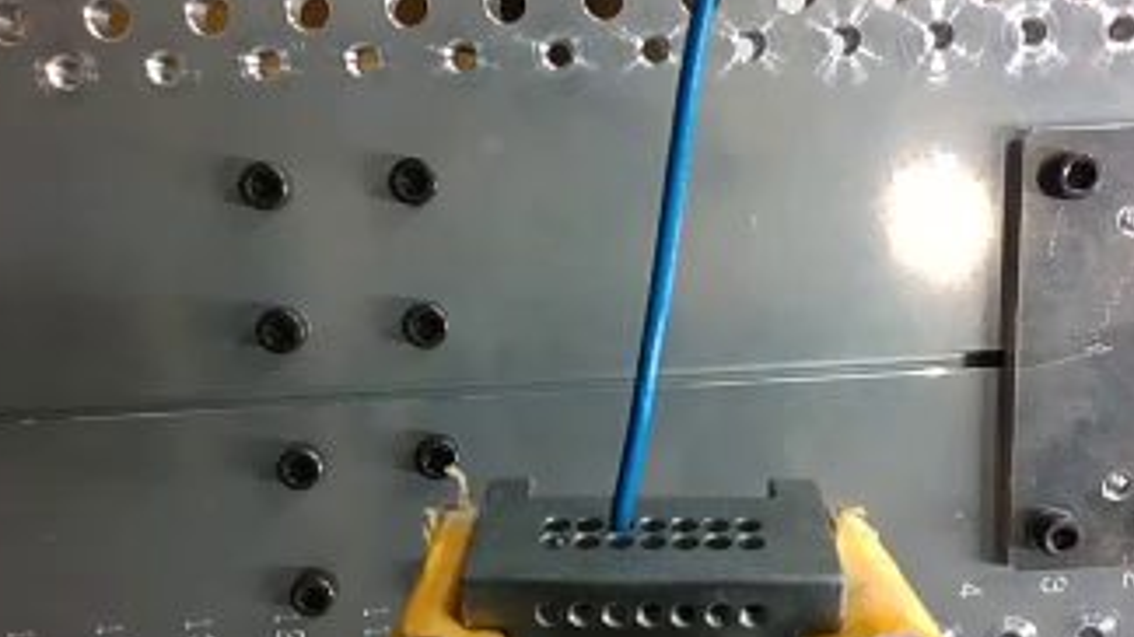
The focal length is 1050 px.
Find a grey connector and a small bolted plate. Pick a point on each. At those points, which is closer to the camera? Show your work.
Grey connector: pixel (659, 572), depth ≈ 11.2 cm
Small bolted plate: pixel (1125, 348), depth ≈ 23.5 cm
Depths: 11.2 < 23.5
Answer: grey connector
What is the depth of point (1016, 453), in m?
0.240
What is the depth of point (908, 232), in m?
0.232
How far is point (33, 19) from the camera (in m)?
0.212
